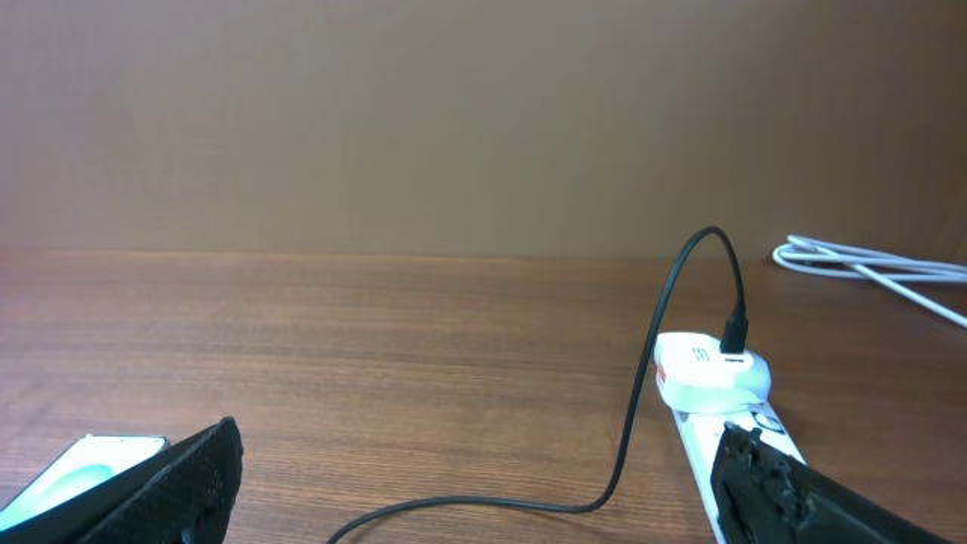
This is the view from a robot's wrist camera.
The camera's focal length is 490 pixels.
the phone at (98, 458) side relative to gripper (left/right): Left.
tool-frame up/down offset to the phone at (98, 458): Down 18.4 cm.
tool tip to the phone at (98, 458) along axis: 17.5 cm.
